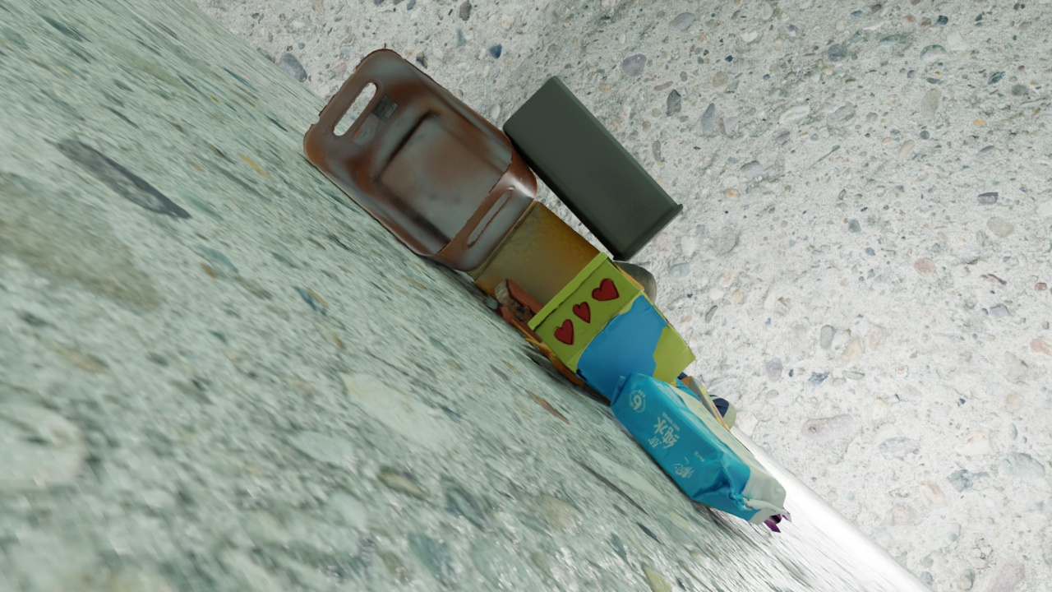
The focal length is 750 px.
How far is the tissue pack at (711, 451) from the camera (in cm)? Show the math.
Opposite edges: (628, 376), (777, 531)
True span across the view ~ 22.9 cm
Span in the image = sqrt((777 - 628)**2 + (531 - 376)**2) = 215 px
Depth = focal length * true span / span in the image = 750 * 22.9 / 215 = 79.9 cm
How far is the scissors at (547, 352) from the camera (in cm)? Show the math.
Opposite edges: (511, 319), (581, 386)
True span across the view ~ 11.8 cm
Span in the image = sqrt((581 - 511)**2 + (386 - 319)**2) = 97 px
Depth = focal length * true span / span in the image = 750 * 11.8 / 97 = 91.2 cm
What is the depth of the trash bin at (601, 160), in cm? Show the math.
Opposite edges: (523, 103), (652, 238)
True span across the view ~ 24.1 cm
Span in the image = sqrt((652 - 523)**2 + (238 - 103)**2) = 187 px
Depth = focal length * true span / span in the image = 750 * 24.1 / 187 = 96.7 cm
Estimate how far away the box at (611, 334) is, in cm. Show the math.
Opposite edges: (572, 278), (672, 382)
True span across the view ~ 17.0 cm
Span in the image = sqrt((672 - 572)**2 + (382 - 278)**2) = 144 px
Depth = focal length * true span / span in the image = 750 * 17.0 / 144 = 88.5 cm
